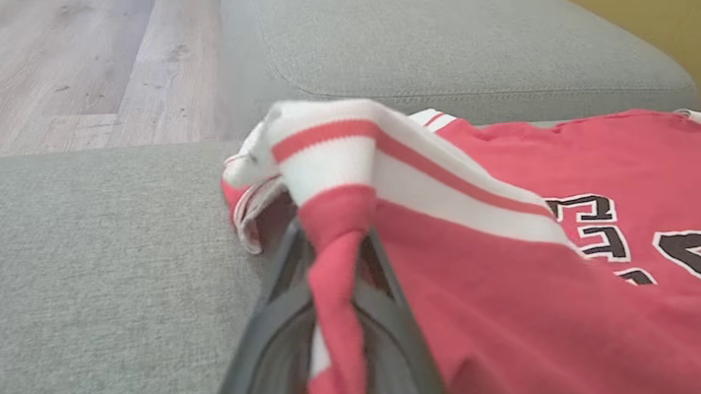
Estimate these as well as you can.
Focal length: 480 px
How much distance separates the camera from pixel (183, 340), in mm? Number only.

171

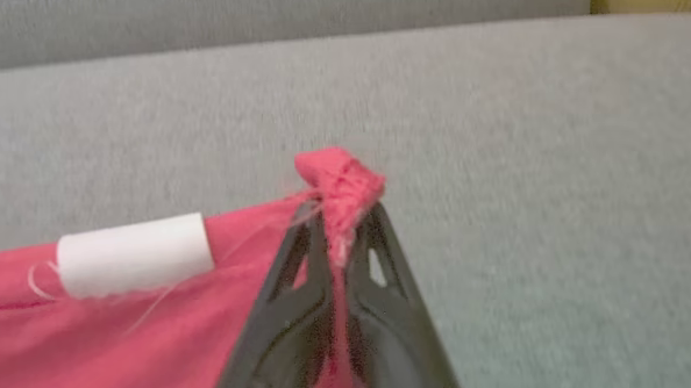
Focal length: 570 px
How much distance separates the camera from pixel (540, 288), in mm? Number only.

175

